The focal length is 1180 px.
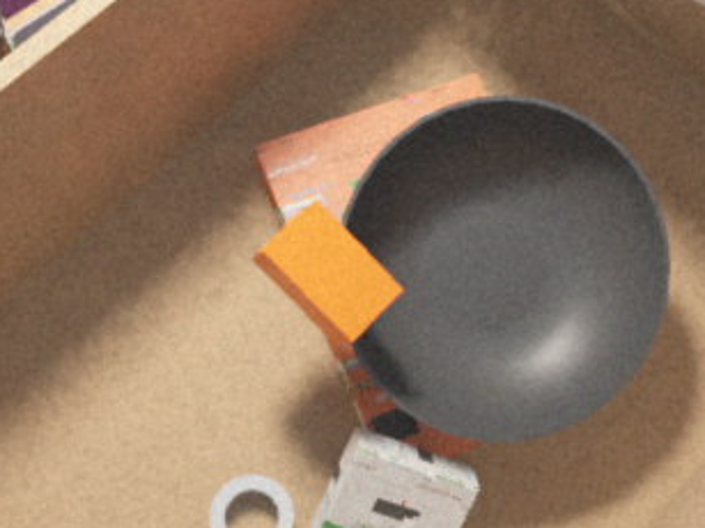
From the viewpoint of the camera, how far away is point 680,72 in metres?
0.819

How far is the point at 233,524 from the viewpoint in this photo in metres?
0.712

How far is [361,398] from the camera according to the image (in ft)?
2.318

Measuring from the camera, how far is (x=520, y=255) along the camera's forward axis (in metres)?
0.719

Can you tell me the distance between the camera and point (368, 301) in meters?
0.619

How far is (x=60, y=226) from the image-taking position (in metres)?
0.721

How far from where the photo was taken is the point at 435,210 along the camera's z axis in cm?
71.0

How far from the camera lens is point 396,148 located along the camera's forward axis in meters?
0.666

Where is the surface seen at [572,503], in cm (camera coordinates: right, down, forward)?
(13.8, 15.1, 72.8)

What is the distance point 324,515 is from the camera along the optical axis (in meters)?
0.672
